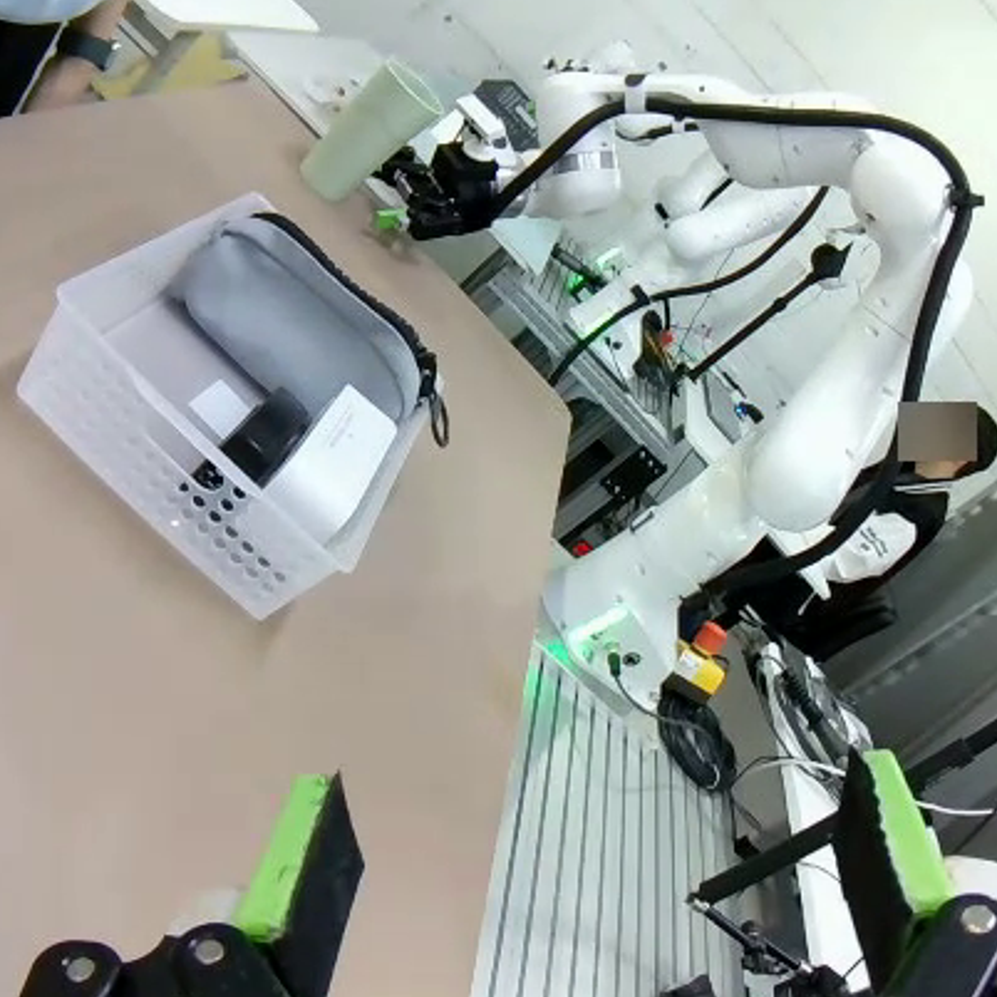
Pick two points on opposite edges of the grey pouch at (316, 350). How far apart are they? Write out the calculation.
Actual size ≈ 9.0 cm
Edge pixels: (283, 389), (366, 293)
Size in the image = √((366 - 283)² + (389 - 293)²) = 127 px
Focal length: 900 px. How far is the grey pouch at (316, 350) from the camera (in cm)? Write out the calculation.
Distance from the camera = focal length · actual size / size in the image = 900 · 9.0 / 127 = 63.8 cm
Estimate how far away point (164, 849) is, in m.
0.359
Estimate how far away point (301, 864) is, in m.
0.114
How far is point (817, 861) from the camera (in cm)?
100.4
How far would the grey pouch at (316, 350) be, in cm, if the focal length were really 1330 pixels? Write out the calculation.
Distance from the camera = focal length · actual size / size in the image = 1330 · 9.0 / 127 = 94.3 cm
